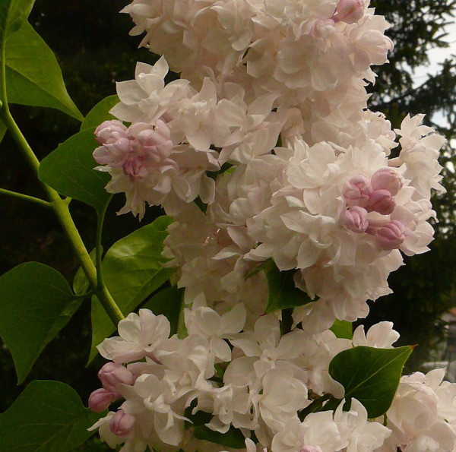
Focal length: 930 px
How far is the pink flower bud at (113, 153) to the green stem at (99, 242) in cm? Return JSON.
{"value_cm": 8.3}
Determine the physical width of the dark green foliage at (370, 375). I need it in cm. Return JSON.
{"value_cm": 2.4}
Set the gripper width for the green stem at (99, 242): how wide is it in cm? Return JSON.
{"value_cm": 0.2}
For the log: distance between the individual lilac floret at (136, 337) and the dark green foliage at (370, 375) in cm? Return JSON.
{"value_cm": 8.1}
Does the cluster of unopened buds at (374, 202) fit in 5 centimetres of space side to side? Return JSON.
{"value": true}
